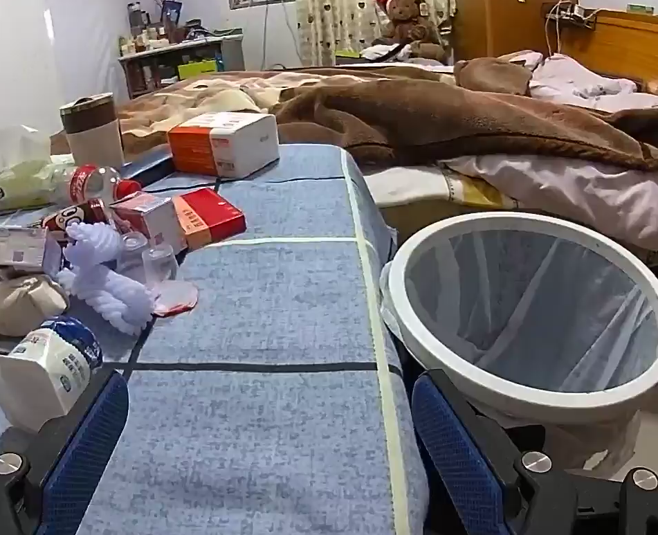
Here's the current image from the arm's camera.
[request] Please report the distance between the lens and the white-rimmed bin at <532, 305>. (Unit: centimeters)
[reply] 40.7 centimeters
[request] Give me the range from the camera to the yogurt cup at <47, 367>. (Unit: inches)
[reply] 6.8 inches
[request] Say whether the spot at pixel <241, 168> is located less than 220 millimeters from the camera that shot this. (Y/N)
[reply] N
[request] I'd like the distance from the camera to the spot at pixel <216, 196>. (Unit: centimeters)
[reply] 43.7 centimeters
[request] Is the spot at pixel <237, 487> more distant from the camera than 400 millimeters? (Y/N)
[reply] N
